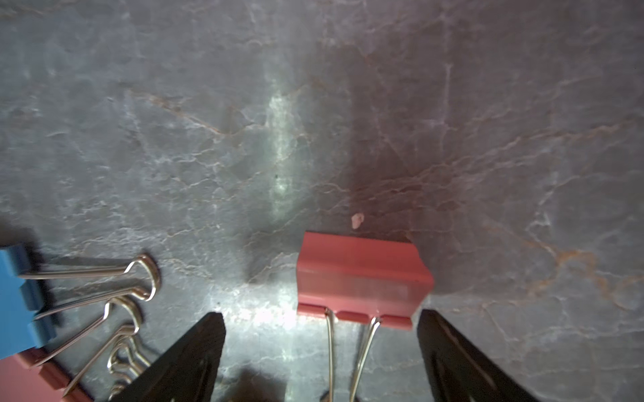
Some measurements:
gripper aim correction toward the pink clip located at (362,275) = Right 1.6 centimeters and up 2.5 centimeters
